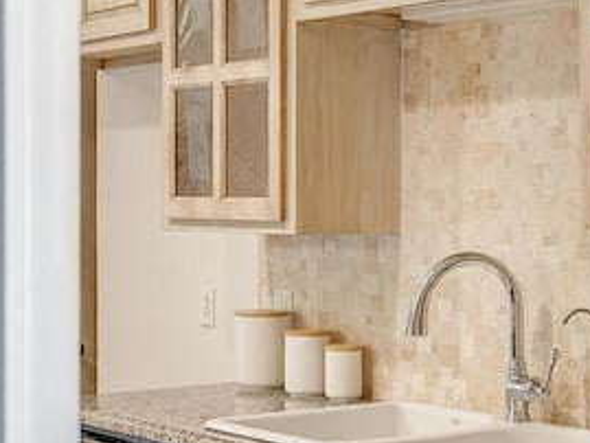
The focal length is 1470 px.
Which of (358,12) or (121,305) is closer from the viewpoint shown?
(358,12)

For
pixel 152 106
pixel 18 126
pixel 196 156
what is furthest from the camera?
pixel 152 106

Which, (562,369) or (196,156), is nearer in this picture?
(562,369)

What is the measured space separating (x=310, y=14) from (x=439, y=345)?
0.83 metres

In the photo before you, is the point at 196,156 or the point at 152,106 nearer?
the point at 196,156

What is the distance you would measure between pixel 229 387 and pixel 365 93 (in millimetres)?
883

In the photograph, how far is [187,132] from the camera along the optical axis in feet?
12.4

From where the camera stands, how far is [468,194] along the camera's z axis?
3422 millimetres

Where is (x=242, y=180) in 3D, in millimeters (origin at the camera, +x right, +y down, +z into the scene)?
(-125, -98, 3572)

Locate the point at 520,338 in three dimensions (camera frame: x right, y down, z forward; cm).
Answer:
(50, 26, 322)

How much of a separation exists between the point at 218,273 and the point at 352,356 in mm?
693

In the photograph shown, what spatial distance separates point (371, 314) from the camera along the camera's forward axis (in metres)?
3.71

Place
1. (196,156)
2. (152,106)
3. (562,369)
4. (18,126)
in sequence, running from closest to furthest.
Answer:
(18,126), (562,369), (196,156), (152,106)

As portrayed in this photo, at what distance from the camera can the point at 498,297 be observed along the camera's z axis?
10.9ft

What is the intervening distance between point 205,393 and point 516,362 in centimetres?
95

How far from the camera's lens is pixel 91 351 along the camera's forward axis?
4.70m

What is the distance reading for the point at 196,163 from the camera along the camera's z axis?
12.3 feet

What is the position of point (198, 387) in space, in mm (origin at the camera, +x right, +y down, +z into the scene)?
(-254, 439, 3960)

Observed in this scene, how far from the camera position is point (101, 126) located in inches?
180

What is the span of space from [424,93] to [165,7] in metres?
0.76

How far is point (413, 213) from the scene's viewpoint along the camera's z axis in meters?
3.59

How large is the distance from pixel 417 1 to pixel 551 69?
1.12 feet

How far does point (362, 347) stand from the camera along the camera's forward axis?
3.70m
